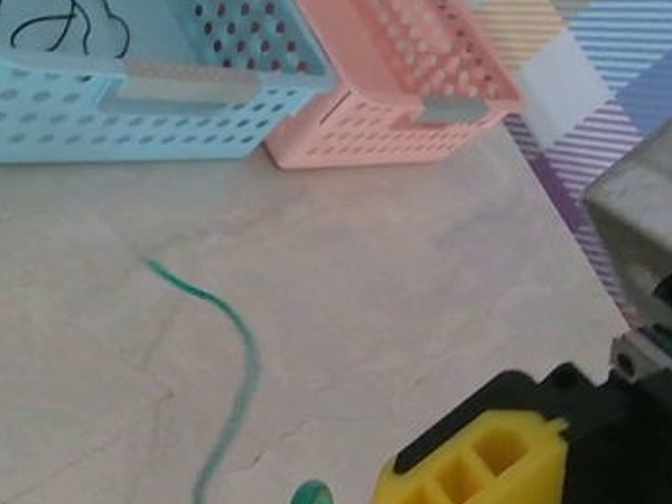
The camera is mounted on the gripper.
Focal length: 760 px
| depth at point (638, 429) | 16.8 cm |
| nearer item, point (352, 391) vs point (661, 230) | Point (661, 230) |
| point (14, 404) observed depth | 30.6 cm |
